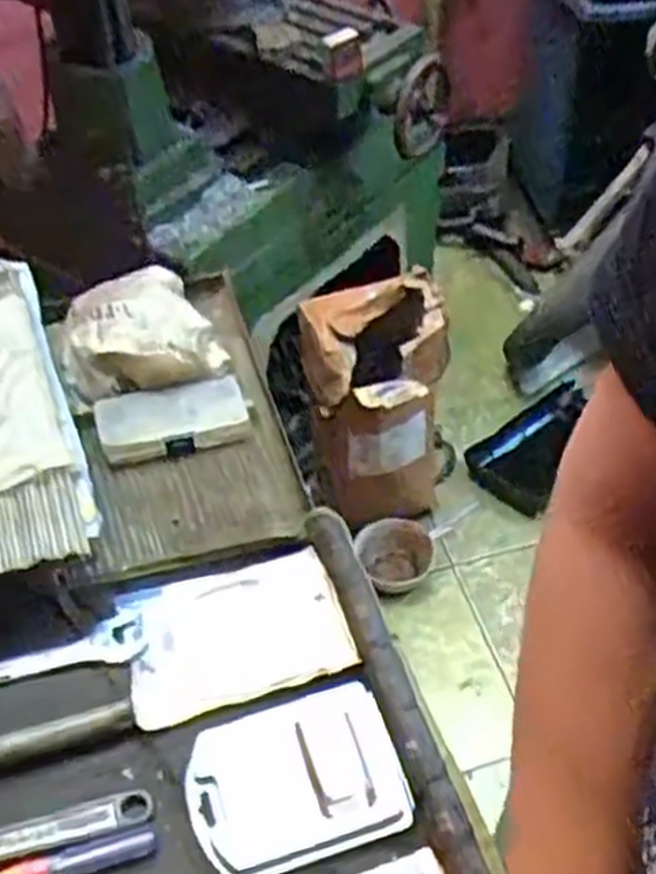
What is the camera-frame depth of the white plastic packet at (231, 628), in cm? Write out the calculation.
Edge pixels: (129, 698), (350, 630)
Physical span parallel to the image plane: about 17.8 cm
Span in pixels = sqrt((350 - 129)^2 + (698 - 630)^2) = 231 px
Focal length: about 950 px
Depth = focal length * physical span / span in pixels = 950 * 17.8 / 231 = 73.2 cm
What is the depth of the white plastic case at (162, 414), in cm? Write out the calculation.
Edge pixels: (96, 436), (249, 406)
Physical span parallel to the image plane: about 14.1 cm
Span in pixels = sqrt((249 - 96)^2 + (436 - 406)^2) = 156 px
Depth = focal length * physical span / span in pixels = 950 * 14.1 / 156 = 85.9 cm
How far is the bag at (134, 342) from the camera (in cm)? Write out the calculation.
Edge pixels: (61, 362), (212, 324)
Physical span parallel to the image plane: about 14.5 cm
Span in pixels = sqrt((212 - 61)^2 + (362 - 324)^2) = 156 px
Depth = focal length * physical span / span in pixels = 950 * 14.5 / 156 = 88.3 cm
